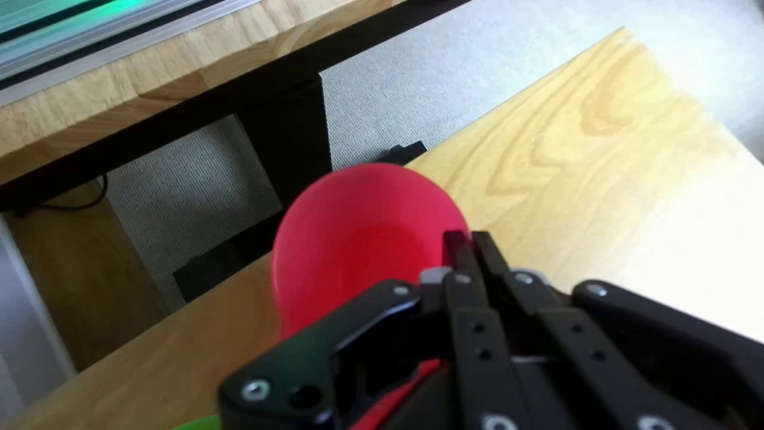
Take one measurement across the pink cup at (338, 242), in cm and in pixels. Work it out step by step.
Real size ≈ 7.9 cm
Edge pixels: (271, 271), (448, 197)
Size in the image = √((448 − 271)² + (271 − 197)²) = 192 px
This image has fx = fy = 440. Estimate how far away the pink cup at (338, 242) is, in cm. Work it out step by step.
Depth = focal length × real size ÷ size in the image = 440 × 7.9 ÷ 192 = 18.1 cm
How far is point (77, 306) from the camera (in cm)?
100.3
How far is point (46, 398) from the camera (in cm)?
24.7
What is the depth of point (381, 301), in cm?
11.4
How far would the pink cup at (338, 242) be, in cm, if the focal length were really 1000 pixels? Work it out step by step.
Depth = focal length × real size ÷ size in the image = 1000 × 7.9 ÷ 192 = 41.1 cm
